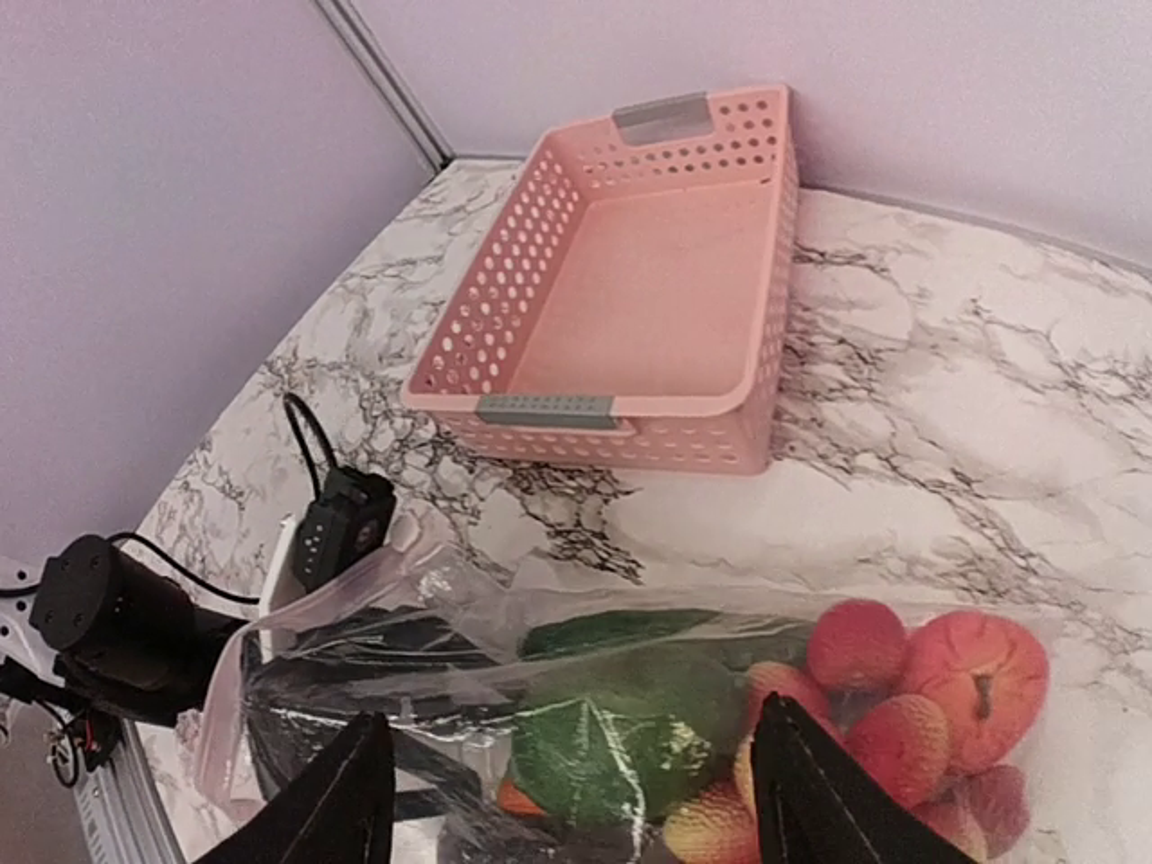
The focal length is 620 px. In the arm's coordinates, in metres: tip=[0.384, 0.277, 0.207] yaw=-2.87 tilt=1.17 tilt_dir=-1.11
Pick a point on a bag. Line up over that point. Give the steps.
Bag: pixel (573, 724)
Spot straight below the gripper: (696, 781)
Gap right in the picture ≈ -0.035 m
Gap up in the picture ≈ 0.021 m
Picture right, in the arm's axes = (cos(yaw), sin(yaw)) = (cos(-2.87), sin(-2.87)) = (-0.963, -0.268)
Picture up, in the arm's axes = (-sin(yaw), cos(yaw)) = (0.268, -0.963)
Move = gap right * picture right + gap up * picture up = -0.035 * (-0.963, -0.268) + 0.021 * (0.268, -0.963) = (0.039, -0.011) m
New position = tip + move = (0.384, 0.277) + (0.039, -0.011) = (0.423, 0.266) m
Distance to move = sqrt(0.039^2 + (-0.011)^2) = 0.041 m
Lined up before the move (within 0.02 m)? 0.041 >= 0.02, so no
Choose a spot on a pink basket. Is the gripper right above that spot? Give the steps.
Pink basket: pixel (609, 333)
Spot straight below the gripper: (696, 781)
Gap right in the picture ≈ -0.046 m
Gap up in the picture ≈ 0.304 m
Picture right, in the arm's axes = (cos(yaw), sin(yaw)) = (cos(-2.87), sin(-2.87)) = (-0.963, -0.268)
Picture up, in the arm's axes = (-sin(yaw), cos(yaw)) = (0.268, -0.963)
Move = gap right * picture right + gap up * picture up = -0.046 * (-0.963, -0.268) + 0.304 * (0.268, -0.963) = (0.126, -0.280) m
New position = tip + move = (0.384, 0.277) + (0.126, -0.280) = (0.510, -0.003) m
Distance to move = sqrt(0.126^2 + (-0.280)^2) = 0.307 m
Lined up (within 0.02 m)? 0.307 >= 0.02, so no
